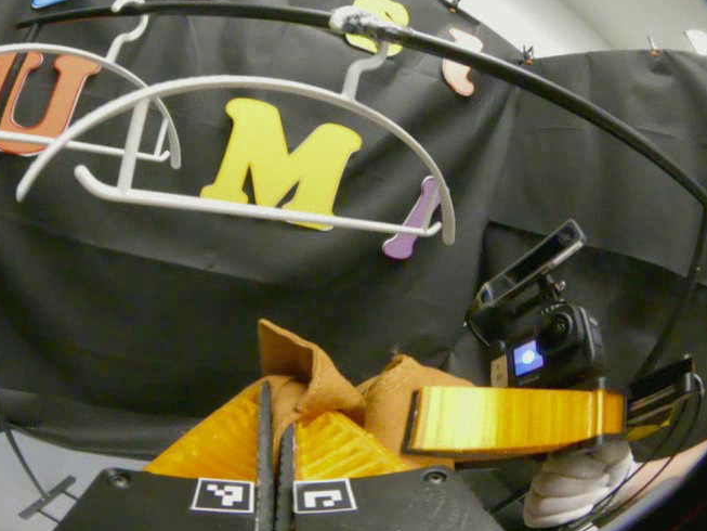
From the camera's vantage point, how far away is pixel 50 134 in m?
0.46

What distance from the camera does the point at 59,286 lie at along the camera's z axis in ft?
1.86

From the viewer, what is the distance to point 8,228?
0.47 m

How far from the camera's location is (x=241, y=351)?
821 mm

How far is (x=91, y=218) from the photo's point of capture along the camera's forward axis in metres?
0.56

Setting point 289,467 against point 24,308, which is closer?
point 289,467

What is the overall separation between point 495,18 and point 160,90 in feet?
4.22

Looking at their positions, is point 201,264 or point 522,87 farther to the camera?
point 201,264

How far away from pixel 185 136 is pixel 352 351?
0.76 m

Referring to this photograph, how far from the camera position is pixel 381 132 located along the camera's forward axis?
0.78 metres

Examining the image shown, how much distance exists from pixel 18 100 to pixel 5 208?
27.9 cm

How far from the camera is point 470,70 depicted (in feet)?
2.73

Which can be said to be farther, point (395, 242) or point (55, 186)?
point (395, 242)

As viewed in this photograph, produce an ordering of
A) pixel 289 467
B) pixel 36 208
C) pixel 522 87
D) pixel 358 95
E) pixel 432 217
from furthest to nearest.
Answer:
pixel 432 217 → pixel 358 95 → pixel 36 208 → pixel 522 87 → pixel 289 467

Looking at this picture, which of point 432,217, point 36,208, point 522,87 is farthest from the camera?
point 432,217

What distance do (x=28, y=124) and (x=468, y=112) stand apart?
3.665ft

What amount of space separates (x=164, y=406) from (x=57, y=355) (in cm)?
33.3

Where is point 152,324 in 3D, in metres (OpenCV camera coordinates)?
(-0.449, 0.164, 0.695)

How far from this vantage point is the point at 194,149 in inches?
24.25

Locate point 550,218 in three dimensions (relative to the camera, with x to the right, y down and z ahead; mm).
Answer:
(594, -139, 914)

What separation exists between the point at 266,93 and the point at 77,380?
94.4 cm

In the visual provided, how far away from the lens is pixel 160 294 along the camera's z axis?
0.68 m

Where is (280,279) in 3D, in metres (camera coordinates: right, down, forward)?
(-0.165, 0.036, 0.790)
